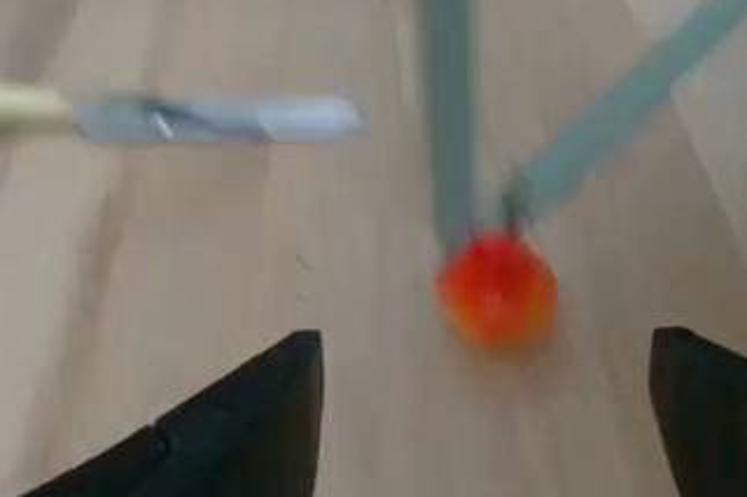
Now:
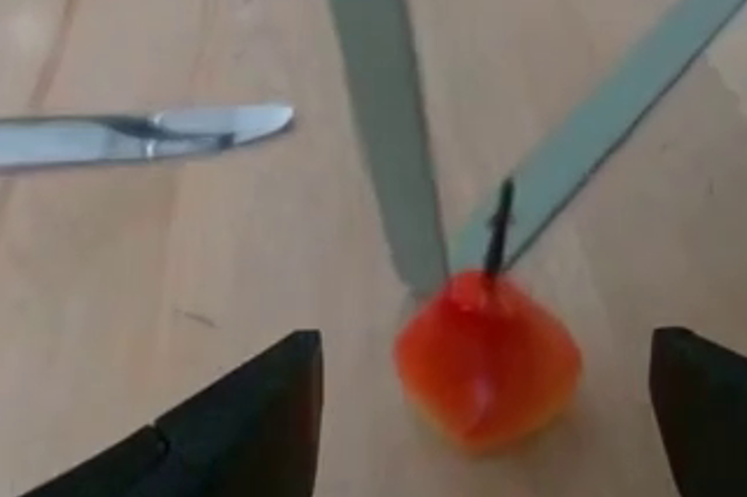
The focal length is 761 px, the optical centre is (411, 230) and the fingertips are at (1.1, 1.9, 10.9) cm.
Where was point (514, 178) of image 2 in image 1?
[526, 168]
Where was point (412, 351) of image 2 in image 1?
[447, 283]
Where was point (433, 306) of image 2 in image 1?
[463, 253]
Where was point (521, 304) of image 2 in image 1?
[526, 255]
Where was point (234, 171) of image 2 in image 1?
[315, 154]
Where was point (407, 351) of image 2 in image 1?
[444, 284]
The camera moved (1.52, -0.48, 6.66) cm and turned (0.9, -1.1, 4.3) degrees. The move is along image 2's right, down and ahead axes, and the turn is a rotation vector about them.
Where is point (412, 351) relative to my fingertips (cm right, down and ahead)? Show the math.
Same point in image 1: (447, 283)
Lens distortion: small
Without the rotation = (447, 283) rotated by (-0.9, 1.1, -4.3) degrees = (466, 292)
Parallax in y = 292 - 351 = -59 px
Pixels from centre = 292 - 230 = 62 px
Depth = (focal length × move down - pixels from centre × move ahead) / parallax = (761 × (-0.48) - 62 × 6.66) / (-59) = (-365.28 - 412.92) / (-59) = -778.2 / (-59) = 13.2 cm
Right of the camera = (x - centre x) × depth / focal length = (412 - 411) × 13.2 / 761 = 0.0 cm
Down from the camera = (y - centre y) × depth / focal length = (351 - 230) × 13.2 / 761 = 2.1 cm
From the fingertips = (right, down, depth) - fingertips = (0.0, 2.1, 13.2) - (1.1, 1.9, 10.9) = (-1.1, 0.2, 2.3) cm
Between the fingers? no
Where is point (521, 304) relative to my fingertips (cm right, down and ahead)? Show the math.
Same point in image 1: (526, 255)
Lens distortion: small
Without the rotation = (526, 255) rotated by (-0.9, 1.1, -4.3) degrees = (543, 258)
Parallax in y = 258 - 304 = -46 px
Pixels from centre = 258 - 230 = 28 px
Depth = (focal length × move down - pixels from centre × move ahead) / parallax = (761 × (-0.48) - 28 × 6.66) / (-46) = (-365.28 - 186.48) / (-46) = -551.76 / (-46) = 12.0 cm
Right of the camera = (x - centre x) × depth / focal length = (521 - 411) × 12.0 / 761 = 1.7 cm
Down from the camera = (y - centre y) × depth / focal length = (304 - 230) × 12.0 / 761 = 1.2 cm
From the fingertips = (right, down, depth) - fingertips = (1.7, 1.2, 12.0) - (1.1, 1.9, 10.9) = (0.6, -0.7, 1.1) cm
Between the fingers? maybe
